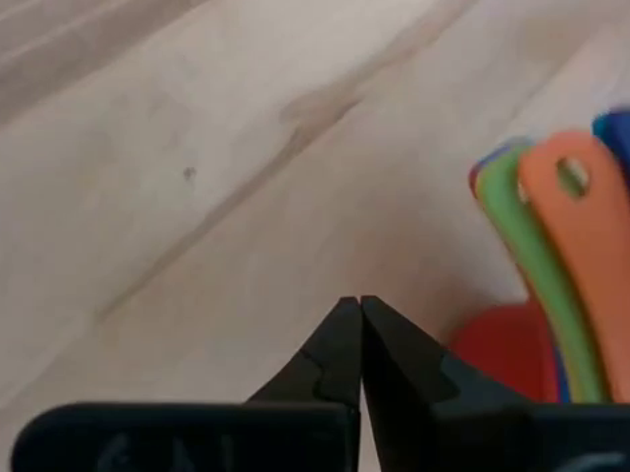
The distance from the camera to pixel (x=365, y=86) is 143 mm.
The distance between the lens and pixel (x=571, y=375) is 110 mm.
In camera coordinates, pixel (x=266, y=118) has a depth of 126 mm.
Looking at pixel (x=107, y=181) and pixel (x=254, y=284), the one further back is pixel (x=254, y=284).
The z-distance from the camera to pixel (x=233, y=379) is 124 mm.
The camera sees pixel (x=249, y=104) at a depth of 123 mm.
